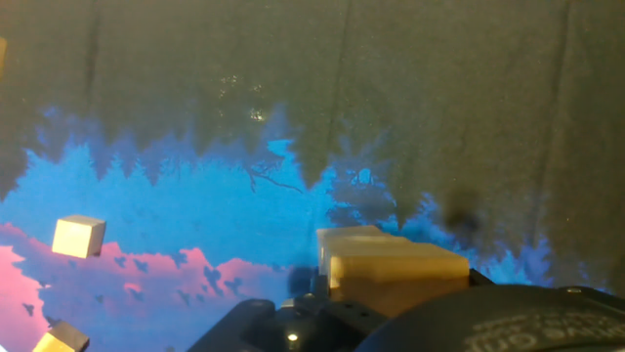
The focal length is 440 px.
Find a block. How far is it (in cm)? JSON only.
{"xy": [79, 234], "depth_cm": 38.5}
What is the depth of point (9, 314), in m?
0.410
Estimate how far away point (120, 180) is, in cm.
41.4
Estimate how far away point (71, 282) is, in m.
0.414
